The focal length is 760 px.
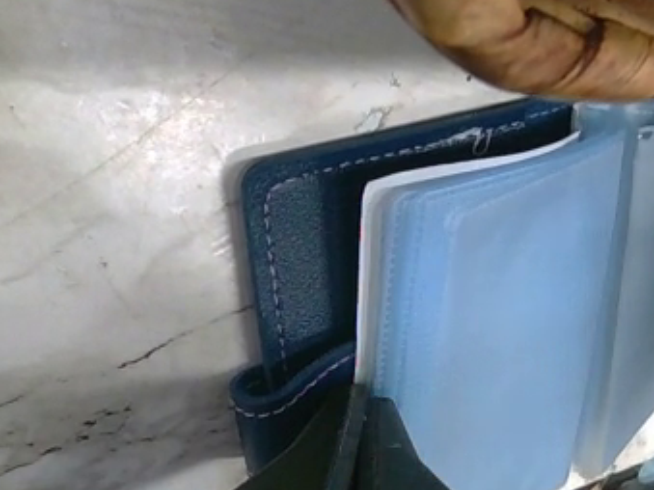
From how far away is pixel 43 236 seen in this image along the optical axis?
0.115 m

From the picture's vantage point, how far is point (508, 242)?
0.152 meters

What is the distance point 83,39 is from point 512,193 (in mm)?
82

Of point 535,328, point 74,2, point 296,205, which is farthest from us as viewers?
point 535,328

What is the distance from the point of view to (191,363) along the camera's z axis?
13.5 centimetres

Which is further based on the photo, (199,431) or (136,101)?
(199,431)

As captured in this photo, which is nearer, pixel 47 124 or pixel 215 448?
pixel 47 124

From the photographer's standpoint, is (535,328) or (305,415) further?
(535,328)

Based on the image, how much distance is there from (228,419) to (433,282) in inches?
1.85

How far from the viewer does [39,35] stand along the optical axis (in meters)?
0.105

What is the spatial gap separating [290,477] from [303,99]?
62 millimetres

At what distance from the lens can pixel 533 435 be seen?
0.601 feet

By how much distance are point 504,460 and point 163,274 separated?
10.0cm

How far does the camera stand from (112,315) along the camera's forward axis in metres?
0.124

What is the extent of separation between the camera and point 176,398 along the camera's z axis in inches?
5.36

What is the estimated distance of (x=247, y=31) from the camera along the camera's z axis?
0.119 meters

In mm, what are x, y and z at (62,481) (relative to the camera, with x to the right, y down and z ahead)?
(-46, 41, 131)

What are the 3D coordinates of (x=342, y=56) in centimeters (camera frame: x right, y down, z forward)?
(0.3, -3.1, 12.8)

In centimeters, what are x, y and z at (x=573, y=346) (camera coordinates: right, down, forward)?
(6.0, 2.5, 17.9)

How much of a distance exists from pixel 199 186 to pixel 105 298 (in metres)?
0.023

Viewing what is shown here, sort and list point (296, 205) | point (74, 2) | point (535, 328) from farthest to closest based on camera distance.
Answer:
point (535, 328)
point (296, 205)
point (74, 2)

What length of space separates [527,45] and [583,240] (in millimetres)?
127

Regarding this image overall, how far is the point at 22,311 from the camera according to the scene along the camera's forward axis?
117mm
